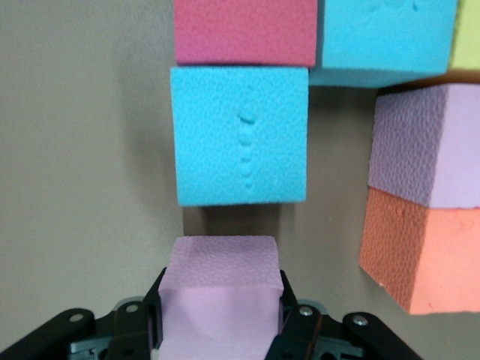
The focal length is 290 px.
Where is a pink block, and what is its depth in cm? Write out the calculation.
Location: (217, 31)
Edge pixels: (175, 33), (316, 33)
Apparent size = 316 - 175 = 141 px
Physical size ≈ 5.9 cm
Distance from the camera = focal length · physical size / apparent size = 290 · 5.9 / 141 = 12.1 cm
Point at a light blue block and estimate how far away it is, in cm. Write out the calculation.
Location: (241, 116)
Edge pixels: (239, 67), (239, 203)
Apparent size = 203 - 67 = 136 px
Physical size ≈ 5.9 cm
Distance from the camera = focal length · physical size / apparent size = 290 · 5.9 / 136 = 12.6 cm
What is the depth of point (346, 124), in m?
0.190
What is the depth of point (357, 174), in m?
0.197
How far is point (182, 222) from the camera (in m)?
0.193
